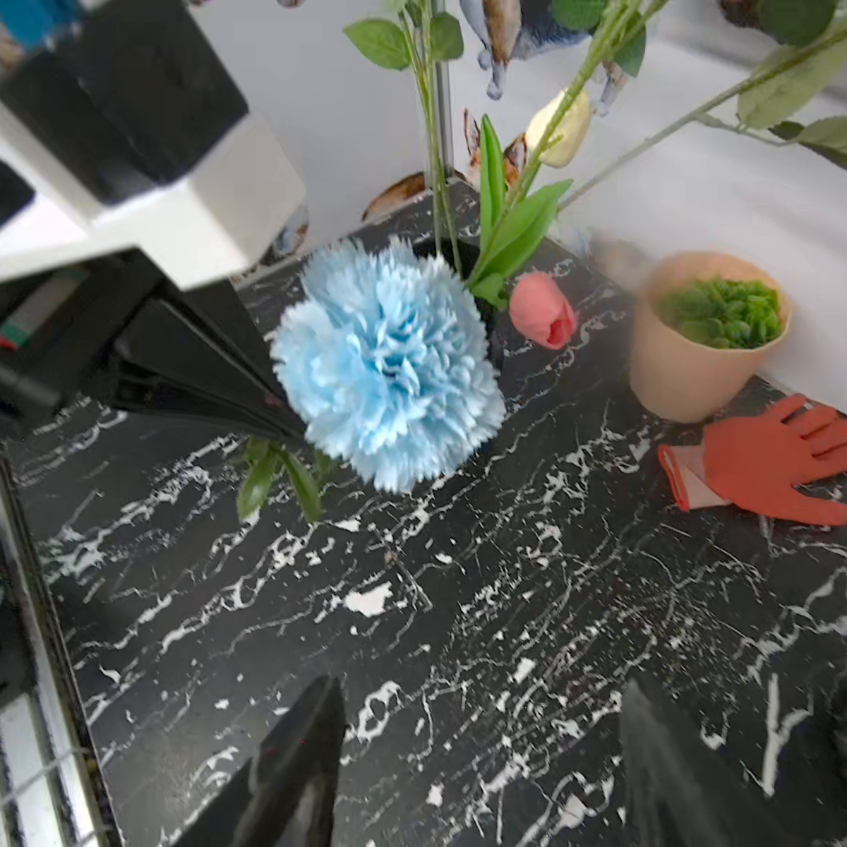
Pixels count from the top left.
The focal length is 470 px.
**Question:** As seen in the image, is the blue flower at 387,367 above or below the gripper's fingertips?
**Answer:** Above.

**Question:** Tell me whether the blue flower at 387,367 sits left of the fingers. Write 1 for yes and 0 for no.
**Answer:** 1

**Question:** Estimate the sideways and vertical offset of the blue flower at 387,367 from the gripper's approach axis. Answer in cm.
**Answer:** 2.6 cm left; 4.6 cm up.

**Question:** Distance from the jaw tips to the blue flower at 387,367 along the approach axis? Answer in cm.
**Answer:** About 5.3 cm.

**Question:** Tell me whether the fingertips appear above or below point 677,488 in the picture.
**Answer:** Below.

